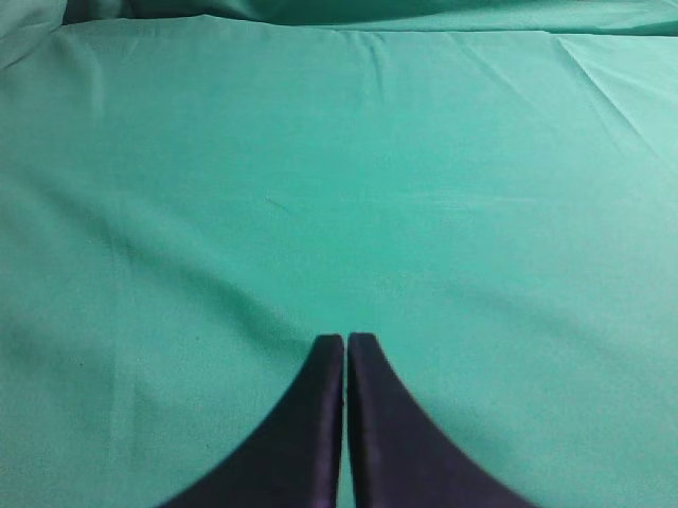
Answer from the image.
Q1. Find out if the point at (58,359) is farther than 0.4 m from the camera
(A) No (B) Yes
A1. A

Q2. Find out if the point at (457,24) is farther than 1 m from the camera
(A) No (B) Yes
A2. A

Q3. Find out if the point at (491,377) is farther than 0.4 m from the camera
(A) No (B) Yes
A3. A

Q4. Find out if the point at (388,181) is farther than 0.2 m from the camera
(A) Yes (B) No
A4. A

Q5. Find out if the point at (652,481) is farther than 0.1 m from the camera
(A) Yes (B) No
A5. A

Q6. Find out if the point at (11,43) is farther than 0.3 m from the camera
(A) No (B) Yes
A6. B

